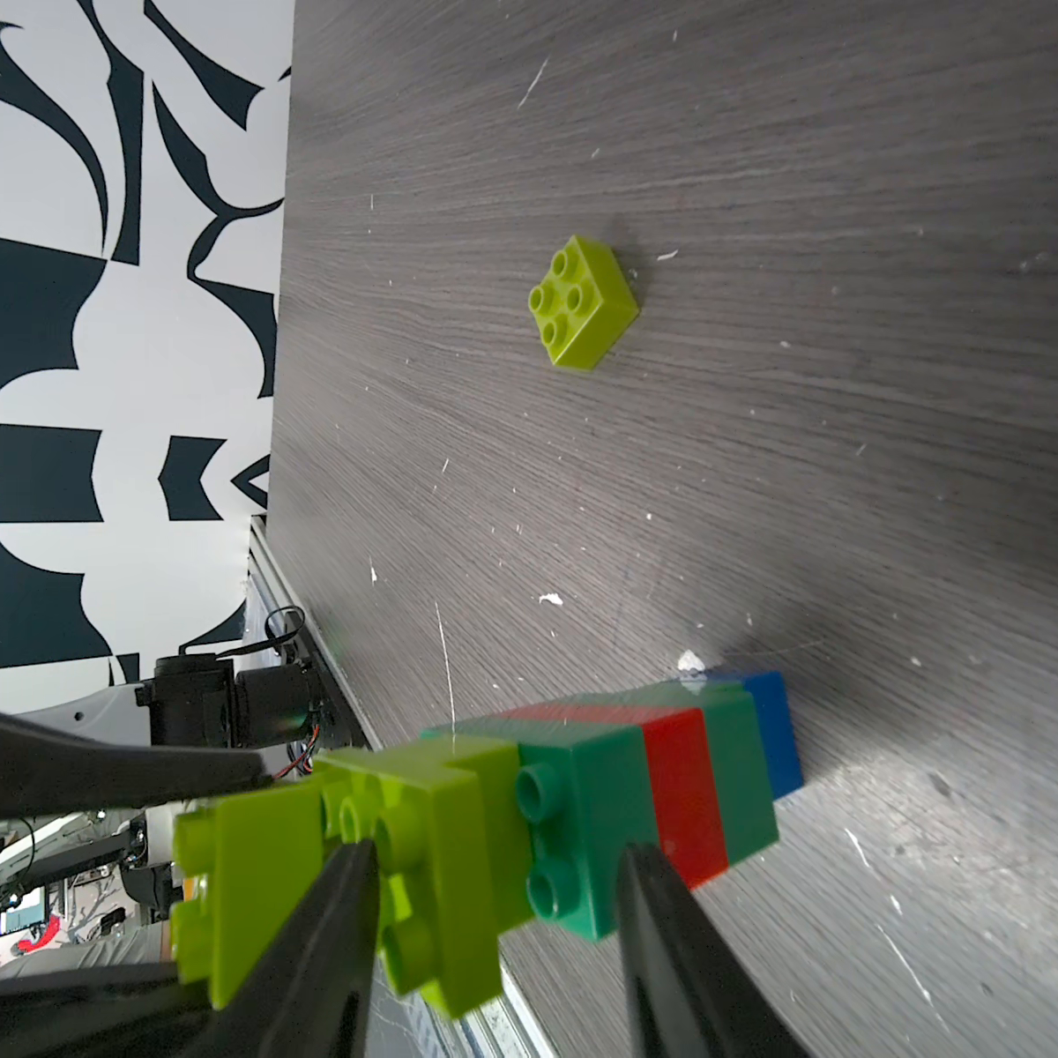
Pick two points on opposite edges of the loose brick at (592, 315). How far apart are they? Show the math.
Physical span ≈ 3.8 cm
Edges: (545, 275), (619, 338)
Span in pixels = sqrt((619 - 545)^2 + (338 - 275)^2) = 97 px
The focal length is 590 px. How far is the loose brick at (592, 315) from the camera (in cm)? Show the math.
Distance = focal length * physical span / span in pixels = 590 * 3.8 / 97 = 23.1 cm
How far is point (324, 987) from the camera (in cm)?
7.0
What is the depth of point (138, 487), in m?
0.69
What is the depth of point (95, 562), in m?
0.69
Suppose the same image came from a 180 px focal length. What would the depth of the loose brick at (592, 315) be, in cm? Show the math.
Distance = focal length * physical span / span in pixels = 180 * 3.8 / 97 = 7.1 cm
